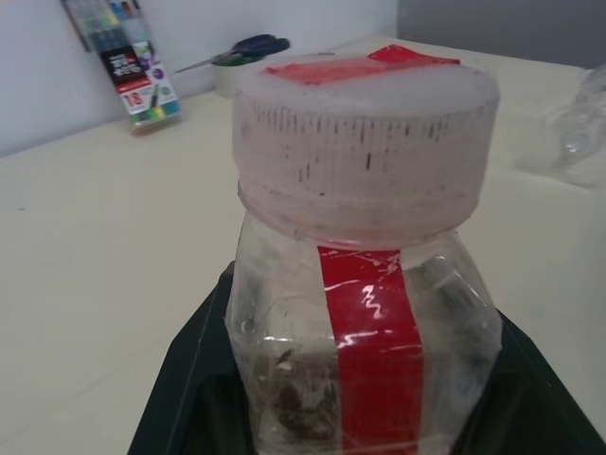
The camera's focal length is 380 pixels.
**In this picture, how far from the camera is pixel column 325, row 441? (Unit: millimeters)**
63

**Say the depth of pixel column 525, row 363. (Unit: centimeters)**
6.5

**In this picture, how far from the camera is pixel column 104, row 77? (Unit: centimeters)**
46.5

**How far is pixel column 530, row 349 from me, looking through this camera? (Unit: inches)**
2.7

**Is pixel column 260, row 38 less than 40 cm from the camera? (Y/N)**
N

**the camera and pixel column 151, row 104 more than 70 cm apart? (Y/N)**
N

